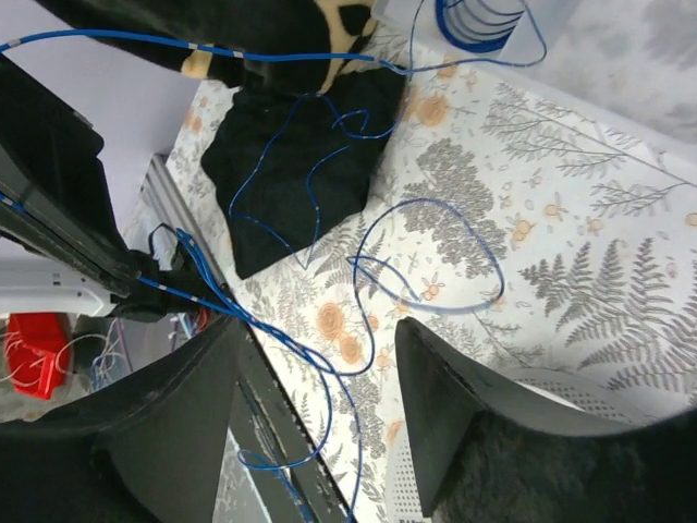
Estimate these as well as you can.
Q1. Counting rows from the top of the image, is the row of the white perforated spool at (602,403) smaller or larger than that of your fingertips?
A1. Larger

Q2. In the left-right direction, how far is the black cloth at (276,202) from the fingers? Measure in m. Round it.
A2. left by 0.05

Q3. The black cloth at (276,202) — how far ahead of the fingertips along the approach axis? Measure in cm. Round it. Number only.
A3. 33

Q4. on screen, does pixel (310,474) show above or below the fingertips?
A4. Below

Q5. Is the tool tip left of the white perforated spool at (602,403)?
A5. Yep

